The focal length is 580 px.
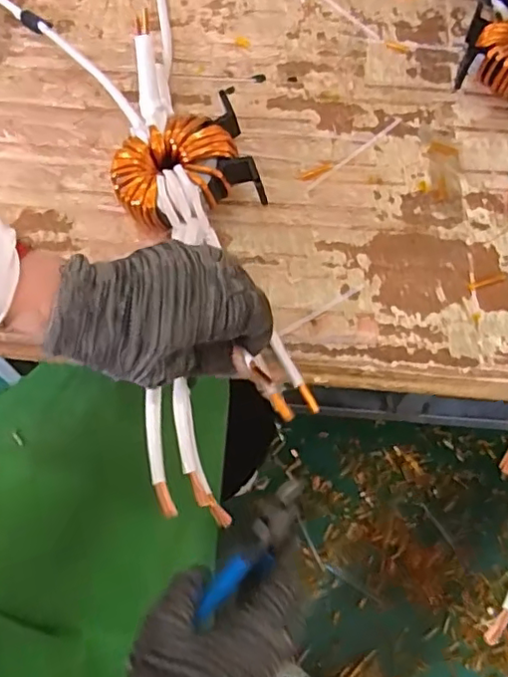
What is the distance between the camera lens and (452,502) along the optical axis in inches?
41.85

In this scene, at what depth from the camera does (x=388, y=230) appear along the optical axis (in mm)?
448

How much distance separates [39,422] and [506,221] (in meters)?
0.403

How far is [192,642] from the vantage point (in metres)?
0.346

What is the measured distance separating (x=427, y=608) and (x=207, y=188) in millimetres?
852

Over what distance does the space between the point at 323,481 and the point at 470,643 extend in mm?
328

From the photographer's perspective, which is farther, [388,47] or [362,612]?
[362,612]

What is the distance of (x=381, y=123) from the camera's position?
0.490 meters

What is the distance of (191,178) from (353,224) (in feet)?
0.430

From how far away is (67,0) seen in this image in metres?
0.563

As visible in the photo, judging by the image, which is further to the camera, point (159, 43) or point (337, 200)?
point (159, 43)

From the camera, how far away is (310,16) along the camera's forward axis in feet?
1.813

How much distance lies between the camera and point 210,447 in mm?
523

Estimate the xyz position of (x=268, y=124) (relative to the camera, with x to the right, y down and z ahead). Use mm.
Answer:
(13, -188, 496)

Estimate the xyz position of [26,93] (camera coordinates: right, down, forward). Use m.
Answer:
(-0.206, -0.223, 0.510)

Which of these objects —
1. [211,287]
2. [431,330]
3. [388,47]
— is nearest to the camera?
[211,287]

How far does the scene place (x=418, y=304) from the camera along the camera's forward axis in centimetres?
41.9

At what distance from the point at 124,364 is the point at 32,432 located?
0.191 m

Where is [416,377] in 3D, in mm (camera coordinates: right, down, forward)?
(113, 26, 407)

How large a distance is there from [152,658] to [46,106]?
434mm

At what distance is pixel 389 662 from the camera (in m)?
0.961

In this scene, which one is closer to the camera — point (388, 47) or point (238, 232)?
point (238, 232)

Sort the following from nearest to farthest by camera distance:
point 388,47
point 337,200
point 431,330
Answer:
point 431,330
point 337,200
point 388,47
